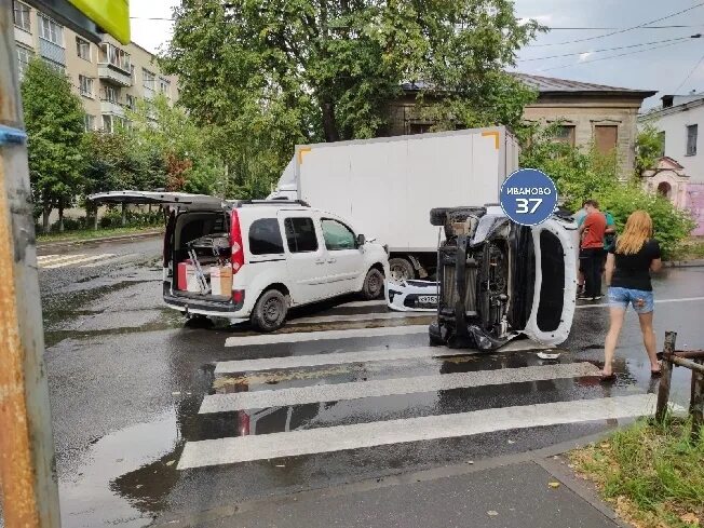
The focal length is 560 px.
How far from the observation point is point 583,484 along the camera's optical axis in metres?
3.72

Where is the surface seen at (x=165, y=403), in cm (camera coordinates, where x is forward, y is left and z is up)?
(565, 189, -141)

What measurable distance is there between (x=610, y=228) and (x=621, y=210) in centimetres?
554

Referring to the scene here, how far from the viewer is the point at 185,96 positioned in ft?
63.8

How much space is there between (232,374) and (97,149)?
1288 inches

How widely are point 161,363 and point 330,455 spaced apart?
138 inches

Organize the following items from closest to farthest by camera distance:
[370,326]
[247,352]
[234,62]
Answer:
1. [247,352]
2. [370,326]
3. [234,62]

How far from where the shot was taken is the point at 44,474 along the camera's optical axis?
5.79ft

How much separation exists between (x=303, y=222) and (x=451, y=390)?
4.23 metres

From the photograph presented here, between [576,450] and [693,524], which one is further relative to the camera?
[576,450]

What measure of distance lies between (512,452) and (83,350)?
5.96 meters

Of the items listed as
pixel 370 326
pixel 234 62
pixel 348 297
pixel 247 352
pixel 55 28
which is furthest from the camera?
pixel 55 28

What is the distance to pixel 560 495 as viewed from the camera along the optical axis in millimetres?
3615

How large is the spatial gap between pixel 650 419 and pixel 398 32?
14943 millimetres

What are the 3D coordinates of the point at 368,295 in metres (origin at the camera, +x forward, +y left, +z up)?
(10.97, -0.33, -0.62)

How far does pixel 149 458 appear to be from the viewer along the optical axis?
4.43 metres

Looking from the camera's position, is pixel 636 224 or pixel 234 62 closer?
pixel 636 224

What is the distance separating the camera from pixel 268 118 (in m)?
17.4

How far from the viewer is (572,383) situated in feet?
19.7

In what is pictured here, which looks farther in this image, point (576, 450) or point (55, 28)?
point (55, 28)

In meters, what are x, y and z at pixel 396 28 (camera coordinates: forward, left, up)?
(17.16, -1.38, 7.24)

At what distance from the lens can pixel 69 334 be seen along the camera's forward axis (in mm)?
8672

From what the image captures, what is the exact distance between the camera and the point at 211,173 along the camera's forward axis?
46250 millimetres
